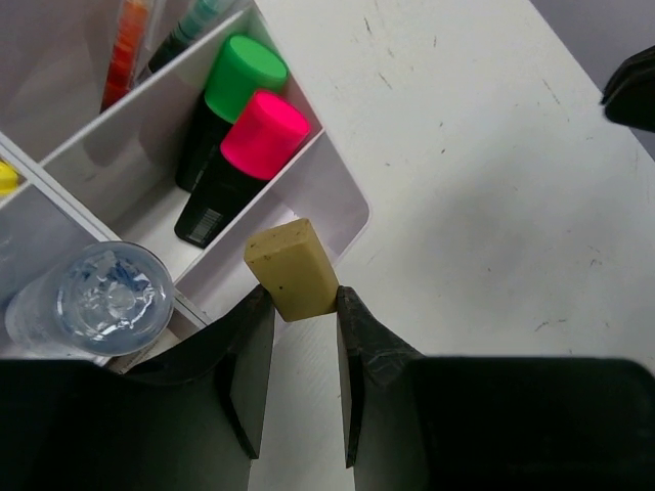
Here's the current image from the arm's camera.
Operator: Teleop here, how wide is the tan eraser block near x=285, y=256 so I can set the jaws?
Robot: ~22 millimetres.
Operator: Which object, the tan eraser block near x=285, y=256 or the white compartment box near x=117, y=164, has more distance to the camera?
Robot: The white compartment box.
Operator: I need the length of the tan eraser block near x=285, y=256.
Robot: ~33 millimetres.
